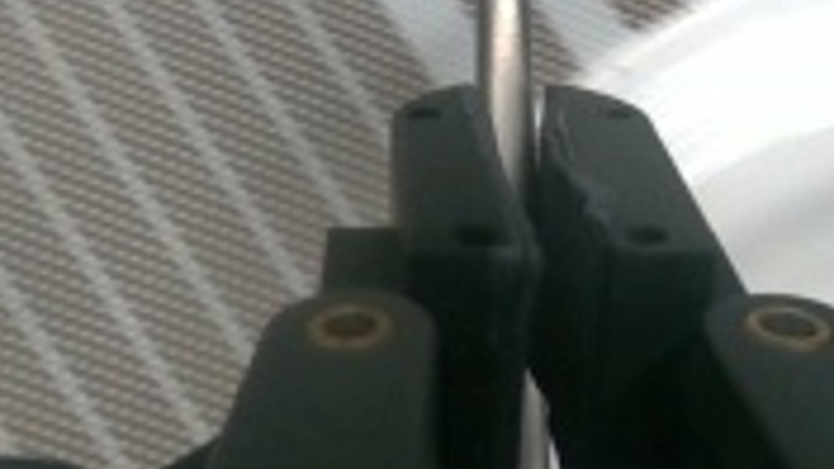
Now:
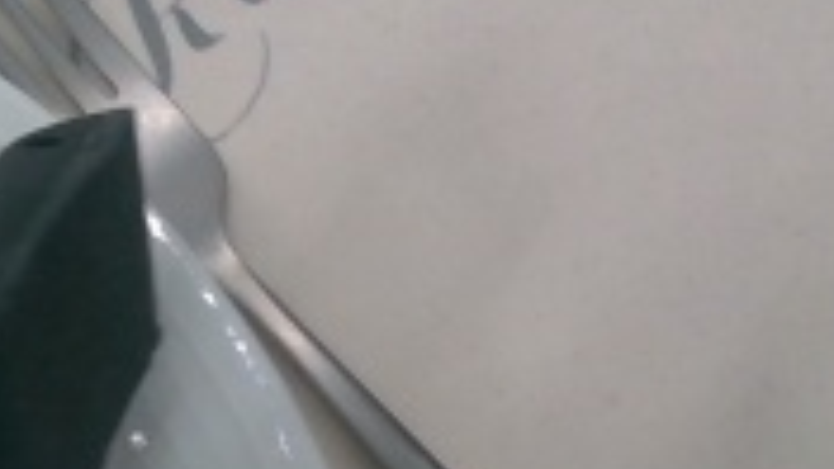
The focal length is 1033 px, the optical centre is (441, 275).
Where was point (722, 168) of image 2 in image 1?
out of view
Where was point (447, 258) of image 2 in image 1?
out of view
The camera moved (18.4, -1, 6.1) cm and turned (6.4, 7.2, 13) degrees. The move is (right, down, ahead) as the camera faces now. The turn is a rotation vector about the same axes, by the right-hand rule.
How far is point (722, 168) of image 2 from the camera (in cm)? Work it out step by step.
Match in image 1: out of view, so can't triangulate
Estimated depth ≈ 16.8 cm
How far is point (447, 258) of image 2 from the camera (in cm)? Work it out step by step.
Match in image 1: out of view, so can't triangulate
Estimated depth ≈ 15.5 cm
